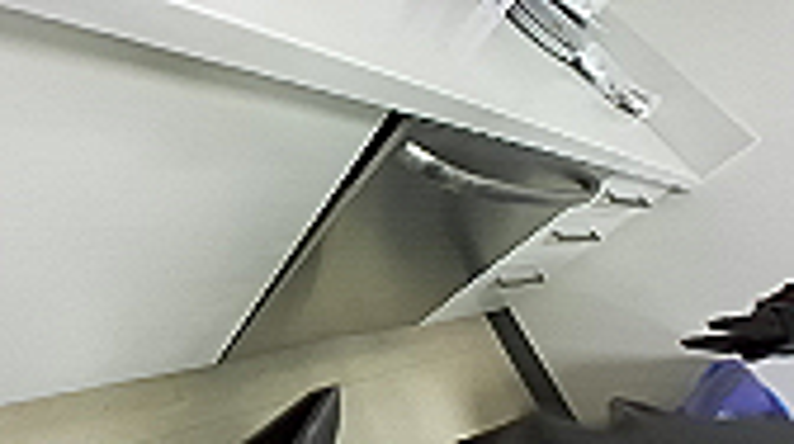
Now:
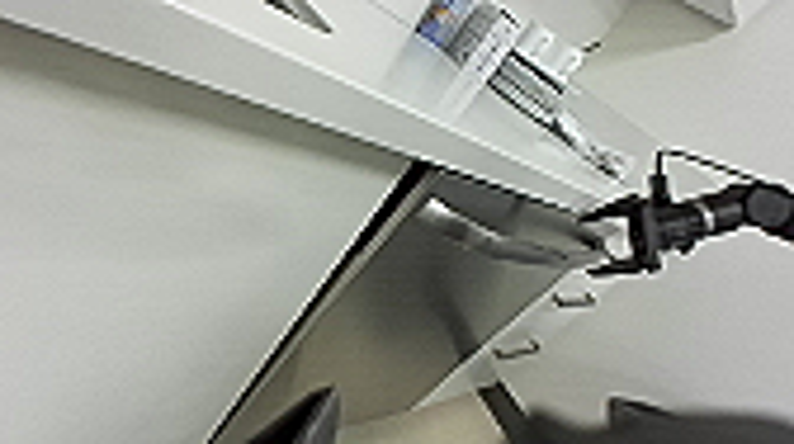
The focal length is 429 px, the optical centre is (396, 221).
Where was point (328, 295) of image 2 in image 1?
[327, 221]
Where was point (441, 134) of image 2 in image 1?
[411, 88]
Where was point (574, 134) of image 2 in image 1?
[594, 73]
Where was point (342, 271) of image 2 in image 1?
[338, 202]
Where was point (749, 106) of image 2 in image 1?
[790, 42]
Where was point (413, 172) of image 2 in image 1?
[394, 118]
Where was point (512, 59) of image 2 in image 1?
out of view
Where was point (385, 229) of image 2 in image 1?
[371, 167]
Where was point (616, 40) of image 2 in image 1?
out of view
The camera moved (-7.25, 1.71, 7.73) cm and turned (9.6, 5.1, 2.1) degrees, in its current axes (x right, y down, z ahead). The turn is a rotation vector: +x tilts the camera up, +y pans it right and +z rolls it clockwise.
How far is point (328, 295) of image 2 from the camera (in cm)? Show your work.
Same point in image 1: (327, 221)
Lens distortion: small
With the camera's turn undone = (327, 221) rotated by (-9.6, -5.1, -2.1) degrees = (287, 298)
Parallax in x = 287 - 328 = -41 px
Pixels from centre = 287 - 396 = -109 px
Depth = (focal length * move right - pixels from centre * move ahead) / parallax = (429 * (-7.25) - (-109) * 7.73) / (-41) = (-3110.25 - (-842.57)) / (-41) = -2267.68 / (-41) = 55.3 cm
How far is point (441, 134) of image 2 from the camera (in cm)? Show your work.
Same point in image 1: (411, 88)
Lens distortion: small
With the camera's turn undone = (411, 88) rotated by (-9.6, -5.1, -2.1) degrees = (369, 164)
Parallax in x = 369 - 441 = -72 px
Pixels from centre = 369 - 396 = -27 px
Depth = (focal length * move right - pixels from centre * move ahead) / parallax = (429 * (-7.25) - (-27) * 7.73) / (-72) = (-3110.25 - (-208.71)) / (-72) = -2901.54 / (-72) = 40.3 cm
